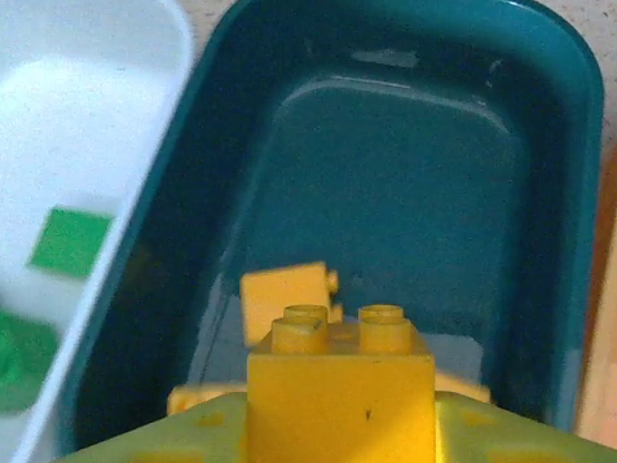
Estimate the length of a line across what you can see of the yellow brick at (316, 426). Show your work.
Physical size ≈ 2.9 cm
Opposite edges: (247, 426), (435, 426)
Size in pixels = 435 - 247 = 188 px
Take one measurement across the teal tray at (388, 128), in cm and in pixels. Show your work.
Physical size ≈ 16.4 cm
Opposite edges: (141, 203), (590, 245)
Size in pixels = sqrt((590 - 141)^2 + (245 - 203)^2) = 451 px
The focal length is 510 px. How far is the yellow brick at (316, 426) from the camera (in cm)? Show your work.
Distance = focal length * physical size / size in pixels = 510 * 2.9 / 188 = 7.9 cm
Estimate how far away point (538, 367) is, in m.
0.180
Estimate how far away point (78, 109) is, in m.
0.285
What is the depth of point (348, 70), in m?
0.267
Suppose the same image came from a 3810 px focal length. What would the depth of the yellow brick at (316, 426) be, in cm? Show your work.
Distance = focal length * physical size / size in pixels = 3810 * 2.9 / 188 = 58.8 cm
